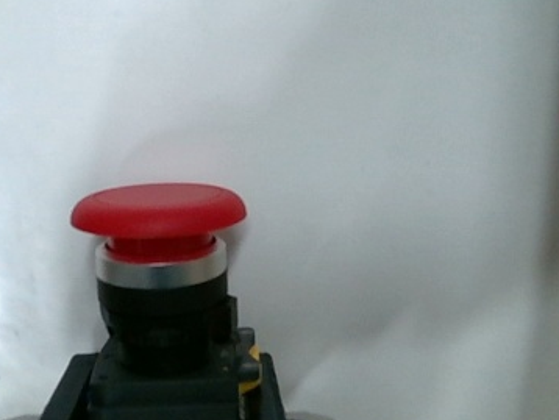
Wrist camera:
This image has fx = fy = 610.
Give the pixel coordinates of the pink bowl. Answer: no pink bowl visible
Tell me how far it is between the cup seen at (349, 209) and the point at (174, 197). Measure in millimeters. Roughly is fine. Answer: not in this picture
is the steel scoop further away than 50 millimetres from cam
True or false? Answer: steel scoop not found
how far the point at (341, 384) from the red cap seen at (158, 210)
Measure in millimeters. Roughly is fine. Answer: 87
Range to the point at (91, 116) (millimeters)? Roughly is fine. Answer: 163
